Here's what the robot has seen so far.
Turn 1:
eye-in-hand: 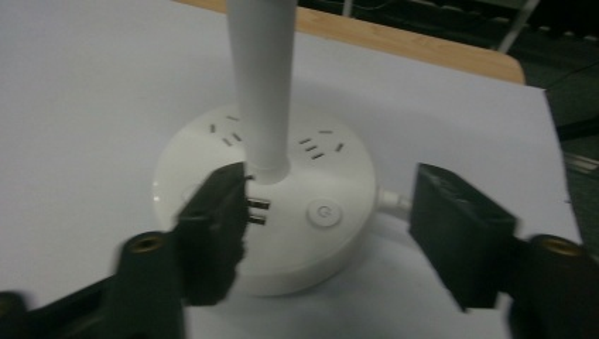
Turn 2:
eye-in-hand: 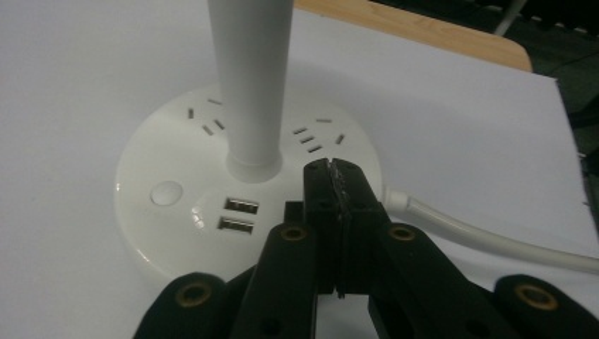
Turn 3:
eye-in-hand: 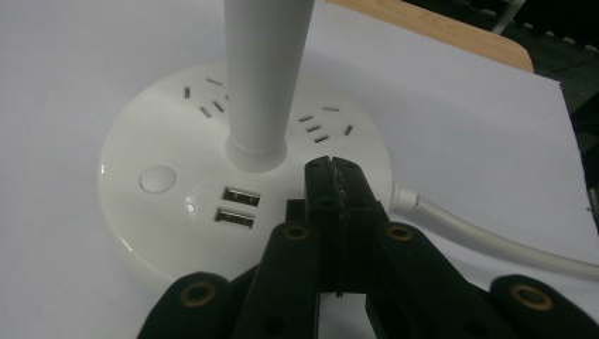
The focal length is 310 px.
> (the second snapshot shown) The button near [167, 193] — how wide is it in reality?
1.3 cm
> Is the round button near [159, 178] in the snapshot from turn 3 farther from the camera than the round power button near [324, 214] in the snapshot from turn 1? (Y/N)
N
